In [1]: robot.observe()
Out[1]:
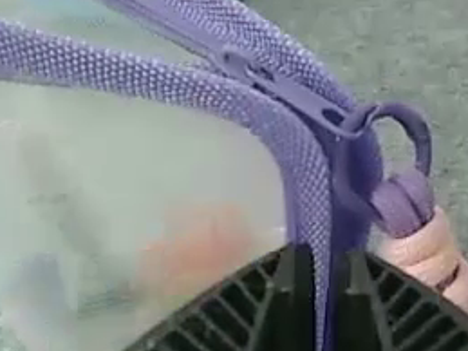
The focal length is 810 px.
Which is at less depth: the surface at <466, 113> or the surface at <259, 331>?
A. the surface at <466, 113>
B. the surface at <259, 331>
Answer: B
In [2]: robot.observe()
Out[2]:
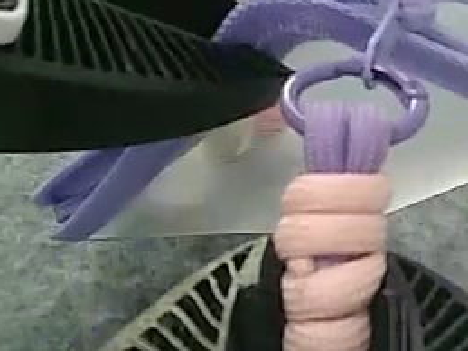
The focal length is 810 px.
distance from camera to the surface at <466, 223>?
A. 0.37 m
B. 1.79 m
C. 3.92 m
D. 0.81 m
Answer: A
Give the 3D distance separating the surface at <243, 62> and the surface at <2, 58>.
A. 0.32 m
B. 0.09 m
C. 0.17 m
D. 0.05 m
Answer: D
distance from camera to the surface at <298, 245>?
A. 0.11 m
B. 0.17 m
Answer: A
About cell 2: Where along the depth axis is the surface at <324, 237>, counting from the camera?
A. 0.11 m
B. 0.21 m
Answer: A
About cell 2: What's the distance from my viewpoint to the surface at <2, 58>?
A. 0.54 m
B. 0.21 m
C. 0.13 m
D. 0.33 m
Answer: C
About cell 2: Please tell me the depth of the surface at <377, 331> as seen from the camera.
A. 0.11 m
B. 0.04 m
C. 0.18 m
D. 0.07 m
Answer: A
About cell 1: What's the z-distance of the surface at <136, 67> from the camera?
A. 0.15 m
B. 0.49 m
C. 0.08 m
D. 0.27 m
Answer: A
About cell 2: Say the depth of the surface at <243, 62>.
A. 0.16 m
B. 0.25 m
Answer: A
